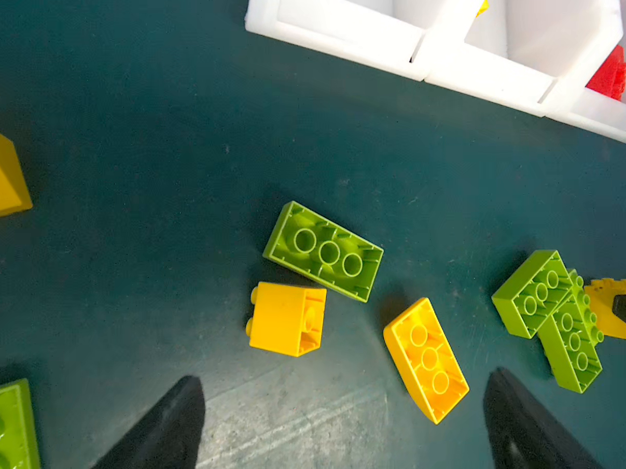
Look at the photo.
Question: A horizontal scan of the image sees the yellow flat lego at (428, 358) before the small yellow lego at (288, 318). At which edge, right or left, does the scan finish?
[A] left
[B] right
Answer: A

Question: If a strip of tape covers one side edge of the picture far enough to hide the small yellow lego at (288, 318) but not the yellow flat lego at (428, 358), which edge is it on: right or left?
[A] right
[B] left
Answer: B

